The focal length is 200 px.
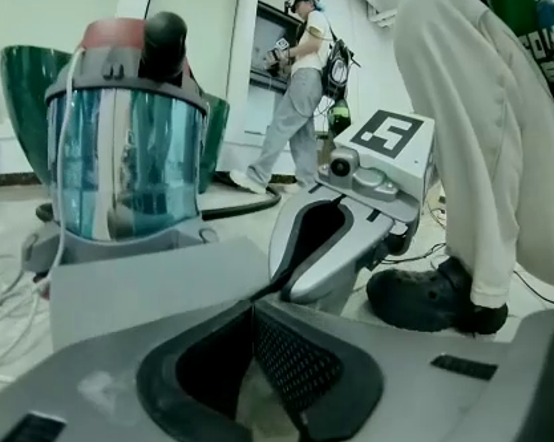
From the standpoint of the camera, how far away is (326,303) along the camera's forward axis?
153 mm

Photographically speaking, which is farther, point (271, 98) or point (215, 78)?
point (271, 98)

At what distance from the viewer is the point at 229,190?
128.8 centimetres

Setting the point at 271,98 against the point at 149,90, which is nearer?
the point at 149,90

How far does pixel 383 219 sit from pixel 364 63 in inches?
123.13

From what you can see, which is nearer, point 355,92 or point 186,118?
point 186,118

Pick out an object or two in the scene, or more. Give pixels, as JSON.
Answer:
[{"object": "bag", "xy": [152, 291]}]

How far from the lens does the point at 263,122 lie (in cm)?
203.7

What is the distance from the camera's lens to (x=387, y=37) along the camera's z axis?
2208mm

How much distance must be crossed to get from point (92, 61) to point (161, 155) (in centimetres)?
17.9

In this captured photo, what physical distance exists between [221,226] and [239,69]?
1537mm

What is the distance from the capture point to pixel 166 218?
302 millimetres

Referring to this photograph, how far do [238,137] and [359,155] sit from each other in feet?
5.395

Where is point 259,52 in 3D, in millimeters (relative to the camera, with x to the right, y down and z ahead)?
(-131, -1730, 1660)

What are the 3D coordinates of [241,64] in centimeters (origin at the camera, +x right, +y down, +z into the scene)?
(-27.6, -134.7, 141.5)

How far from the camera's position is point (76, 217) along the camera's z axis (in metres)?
0.218

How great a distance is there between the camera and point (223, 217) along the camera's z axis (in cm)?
73.3

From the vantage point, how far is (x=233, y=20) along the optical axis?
4.335ft
